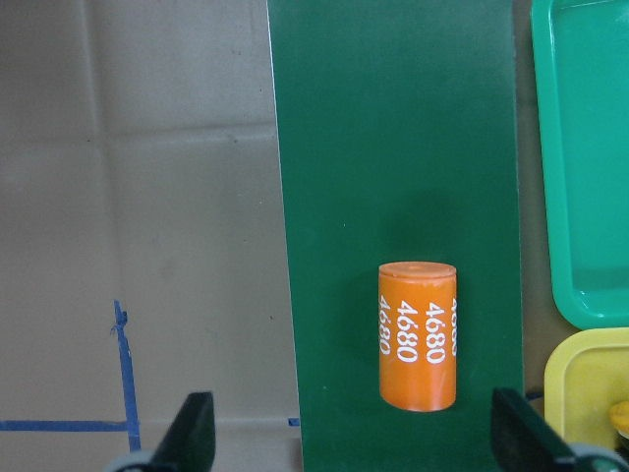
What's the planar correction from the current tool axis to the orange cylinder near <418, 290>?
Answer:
Right 42 mm; up 21 mm.
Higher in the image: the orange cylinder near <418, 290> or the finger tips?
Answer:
The orange cylinder near <418, 290>.
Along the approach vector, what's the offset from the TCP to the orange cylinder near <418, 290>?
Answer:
Roughly 88 mm.
